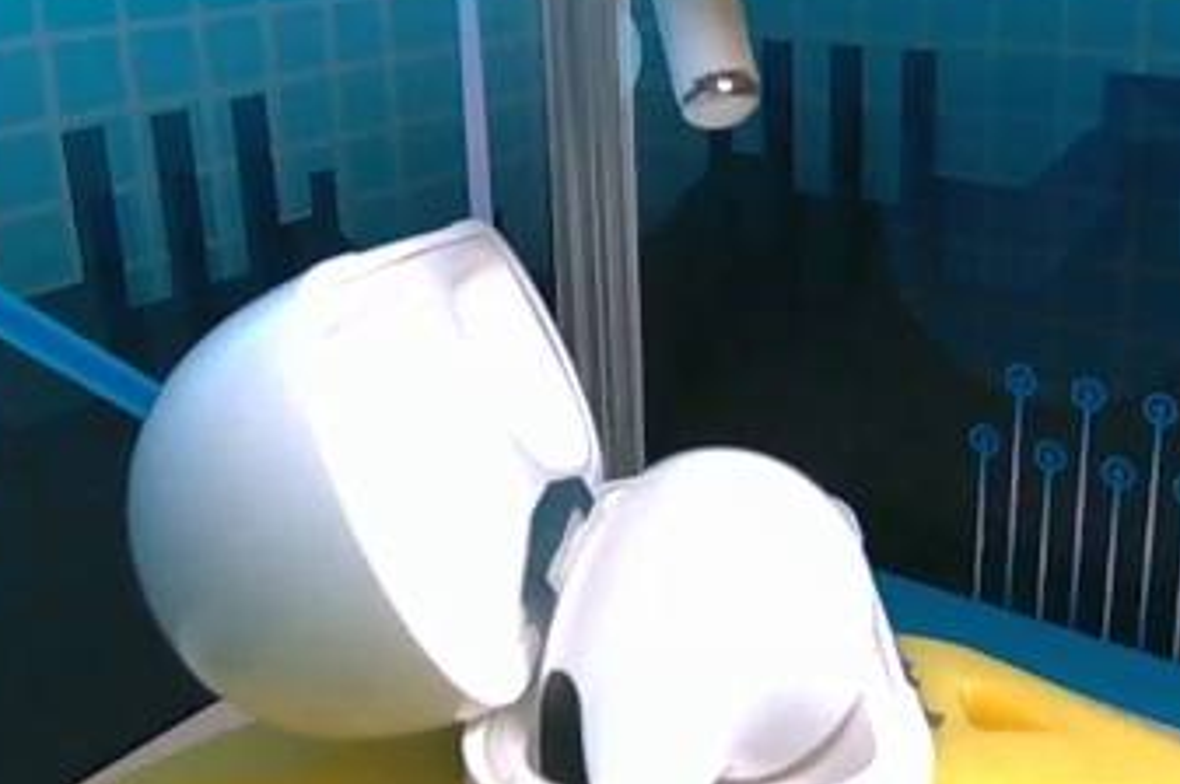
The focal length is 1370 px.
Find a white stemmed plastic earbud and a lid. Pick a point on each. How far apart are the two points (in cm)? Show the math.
White stemmed plastic earbud: at (712, 645), depth: about 6.0 cm
Lid: at (351, 453), depth: about 5.4 cm
Gap in the image plane: about 1.7 cm
Depth gap = 6.0 - 5.4 = 0.6 cm
Distance = sqrt(gap in the image plane^2 + depth gap^2) = sqrt(1.7^2 + 0.6^2) = 1.8 cm
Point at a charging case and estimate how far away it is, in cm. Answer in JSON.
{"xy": [362, 544], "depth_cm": 5.2}
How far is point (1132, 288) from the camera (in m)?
0.67
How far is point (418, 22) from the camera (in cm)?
73.2
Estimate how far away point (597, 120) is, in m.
0.82
